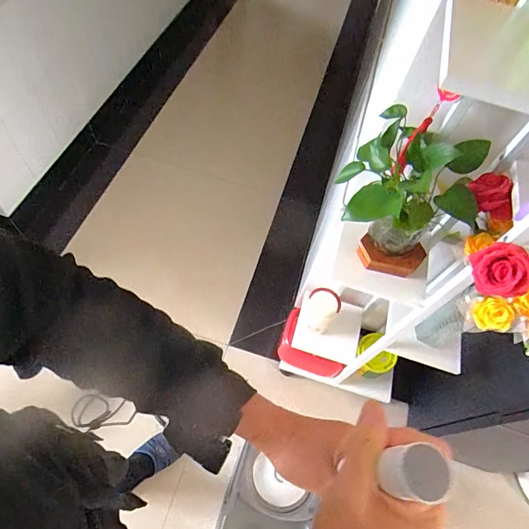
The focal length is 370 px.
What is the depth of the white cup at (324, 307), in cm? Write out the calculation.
Opposite edges: (321, 287), (321, 333)
Actual size ≈ 13.9 cm
Apparent size = 333 - 287 = 46 px
Depth = focal length * actual size / apparent size = 370 * 13.9 / 46 = 111.8 cm
